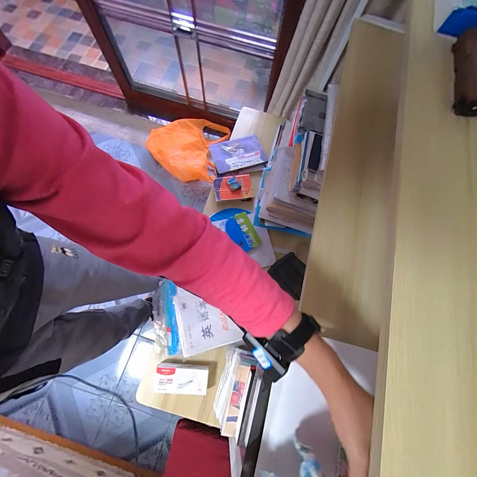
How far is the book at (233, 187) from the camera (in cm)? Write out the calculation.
Edges: (213, 187), (252, 187)
True size ≈ 14.9 cm
Apparent size = 252 - 213 = 39 px
Focal length ≈ 220 px
Depth = focal length * true size / apparent size = 220 * 14.9 / 39 = 84.1 cm
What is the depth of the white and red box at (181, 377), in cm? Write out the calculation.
Edges: (154, 377), (208, 381)
True size ≈ 16.4 cm
Apparent size = sqrt((208 - 154)^2 + (381 - 377)^2) = 54 px
Depth = focal length * true size / apparent size = 220 * 16.4 / 54 = 66.8 cm
